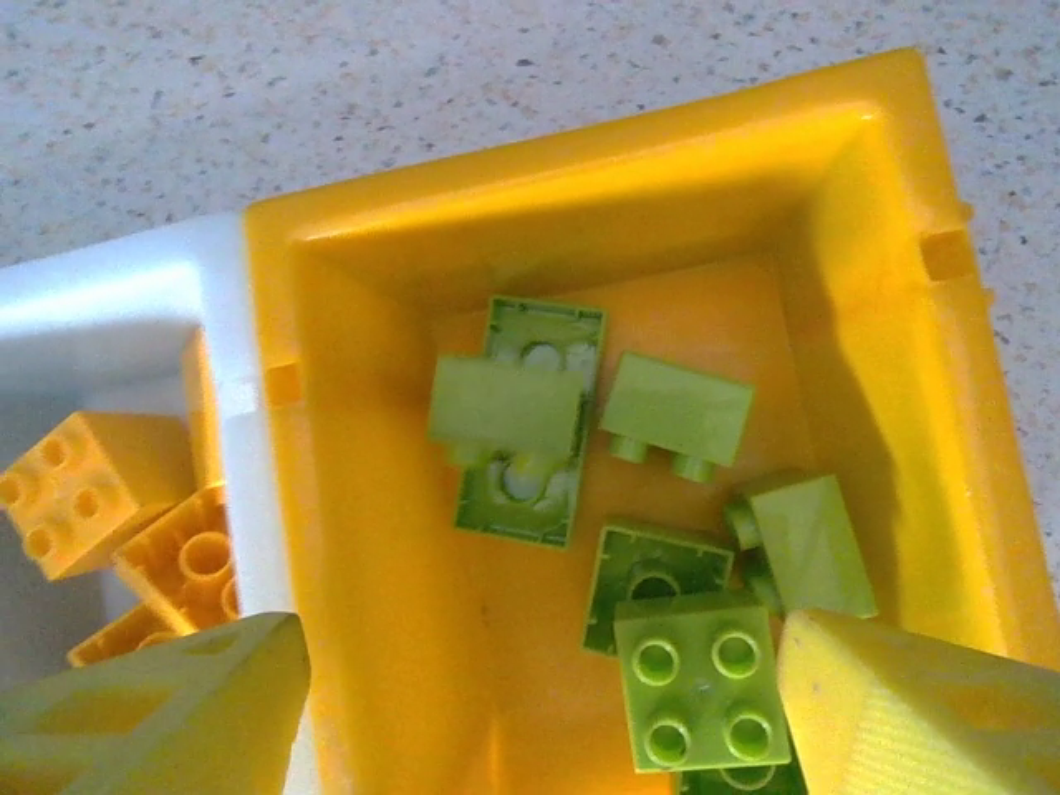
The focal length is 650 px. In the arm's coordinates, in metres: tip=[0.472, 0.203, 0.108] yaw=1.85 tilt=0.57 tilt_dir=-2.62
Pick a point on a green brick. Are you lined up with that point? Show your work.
Green brick: pixel (686, 413)
Spot straight below the gripper: (583, 569)
Error right in the image ≈ 0.025 m
Error up in the image ≈ 0.037 m
Image right, in the arm's axes = (cos(yaw), sin(yaw)) = (cos(1.85), sin(1.85)) = (-0.276, 0.961)
Image up, in the arm's axes = (-sin(yaw), cos(yaw)) = (-0.961, -0.276)
Move = error right × image right + error up × image up = 0.025 × (-0.276, 0.961) + 0.037 × (-0.961, -0.276) = (-0.042, 0.014) m
Goal = tip + move = (0.472, 0.203) + (-0.042, 0.014) = (0.430, 0.217) m
Distance to move = √((-0.042)² + 0.014²) = 0.044 m
Lined up (within 0.02 m)? 0.044 ≥ 0.02, so no
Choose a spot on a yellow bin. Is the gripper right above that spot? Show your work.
Yellow bin: pixel (767, 236)
Spot straight below the gripper: (583, 569)
Error right in the image ≈ 0.047 m
Error up in the image ≈ 0.080 m
Image right, in the arm's axes = (cos(yaw), sin(yaw)) = (cos(1.85), sin(1.85)) = (-0.276, 0.961)
Image up, in the arm's axes = (-sin(yaw), cos(yaw)) = (-0.961, -0.276)
Move = error right × image right + error up × image up = 0.047 × (-0.276, 0.961) + 0.080 × (-0.961, -0.276) = (-0.090, 0.023) m
Goal = tip + move = (0.472, 0.203) + (-0.090, 0.023) = (0.382, 0.226) m
Distance to move = √((-0.090)² + 0.023²) = 0.093 m
Lined up (within 0.02 m)? 0.093 ≥ 0.02, so no
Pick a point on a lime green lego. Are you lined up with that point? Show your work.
Lime green lego: pixel (704, 711)
Spot straight below the gripper: (583, 569)
Error right in the image ≈ 0.026 m
Error up in the image ≈ -0.025 m
Image right, in the arm's axes = (cos(yaw), sin(yaw)) = (cos(1.85), sin(1.85)) = (-0.276, 0.961)
Image up, in the arm's axes = (-sin(yaw), cos(yaw)) = (-0.961, -0.276)
Move = error right × image right + error up × image up = 0.026 × (-0.276, 0.961) + (-0.025) × (-0.961, -0.276) = (0.017, 0.032) m
Goal = tip + move = (0.472, 0.203) + (0.017, 0.032) = (0.489, 0.235) m
Distance to move = √(0.017² + 0.032²) = 0.036 m
Lined up (within 0.02 m)? 0.036 ≥ 0.02, so no
